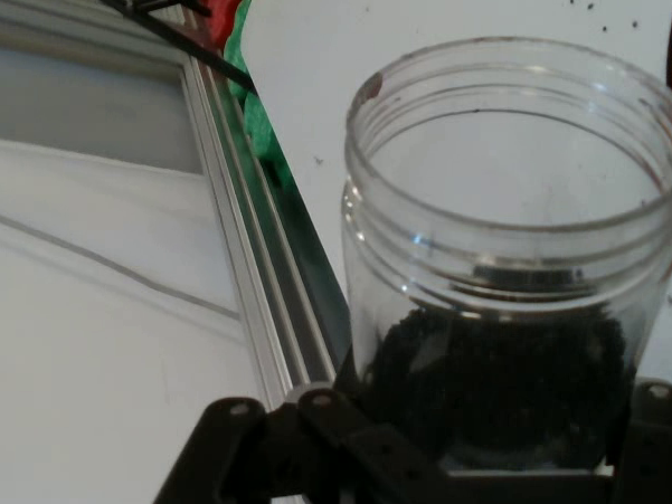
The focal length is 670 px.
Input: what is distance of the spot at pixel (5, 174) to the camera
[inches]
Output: 29.9 in
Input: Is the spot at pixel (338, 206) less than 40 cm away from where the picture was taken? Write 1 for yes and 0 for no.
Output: 0
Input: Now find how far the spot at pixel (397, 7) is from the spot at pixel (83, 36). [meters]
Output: 0.653 m
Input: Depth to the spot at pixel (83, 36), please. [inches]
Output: 38.3 in
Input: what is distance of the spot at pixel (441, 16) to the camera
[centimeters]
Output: 43.1 cm
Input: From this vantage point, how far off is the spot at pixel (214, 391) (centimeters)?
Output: 65.8 cm
